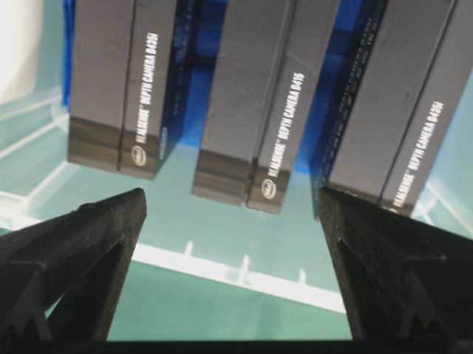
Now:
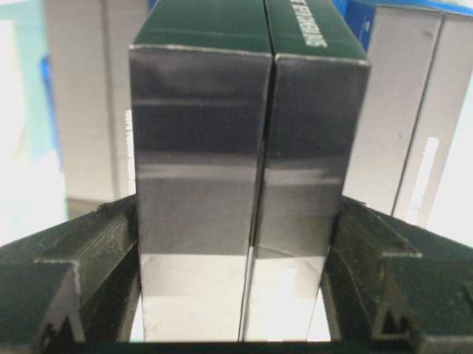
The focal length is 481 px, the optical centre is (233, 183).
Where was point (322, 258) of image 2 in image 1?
moved
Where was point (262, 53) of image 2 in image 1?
out of view
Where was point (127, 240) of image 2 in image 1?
on the gripper
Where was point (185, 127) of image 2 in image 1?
out of view
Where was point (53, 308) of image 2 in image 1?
on the gripper
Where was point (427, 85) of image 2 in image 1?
[440, 48]
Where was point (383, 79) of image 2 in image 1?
[398, 35]
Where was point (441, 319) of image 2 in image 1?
on the gripper
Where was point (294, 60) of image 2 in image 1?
out of view
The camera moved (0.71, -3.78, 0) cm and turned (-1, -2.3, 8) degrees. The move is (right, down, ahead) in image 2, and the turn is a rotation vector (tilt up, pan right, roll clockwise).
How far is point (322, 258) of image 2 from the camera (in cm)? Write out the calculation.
Same point in image 1: it moved, so can't triangulate
Depth ≈ 13.1 cm
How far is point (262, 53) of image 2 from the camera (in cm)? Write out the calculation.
Same point in image 1: out of view, so can't triangulate
Depth ≈ 10.1 cm
